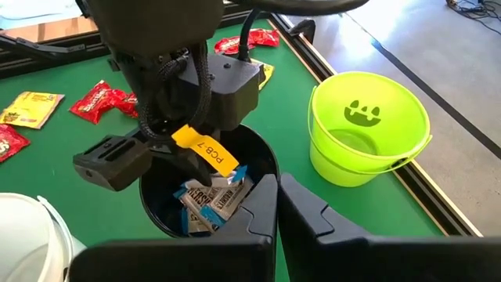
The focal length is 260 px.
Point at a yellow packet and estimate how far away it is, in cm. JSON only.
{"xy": [28, 112], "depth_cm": 44.8}
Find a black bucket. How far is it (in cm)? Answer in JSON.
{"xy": [243, 141], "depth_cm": 32.4}
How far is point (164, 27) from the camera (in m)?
0.116
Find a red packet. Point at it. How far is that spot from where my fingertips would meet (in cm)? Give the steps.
Where the fingertips would meet: at (280, 184), depth ~ 10.9 cm
Red packet: at (89, 108), depth ~ 45.4 cm
Forward = object depth - fingertip depth = 45.4 - 10.9 = 34.5 cm
Right of the fingertips ~ -30.9 cm
Down from the fingertips ~ -7.7 cm
Distance = sqrt(forward**2 + right**2 + down**2) = sqrt(34.5**2 + (-30.9)**2 + (-7.7)**2) = 47.0 cm
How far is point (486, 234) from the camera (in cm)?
119.1
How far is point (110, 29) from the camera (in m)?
0.109
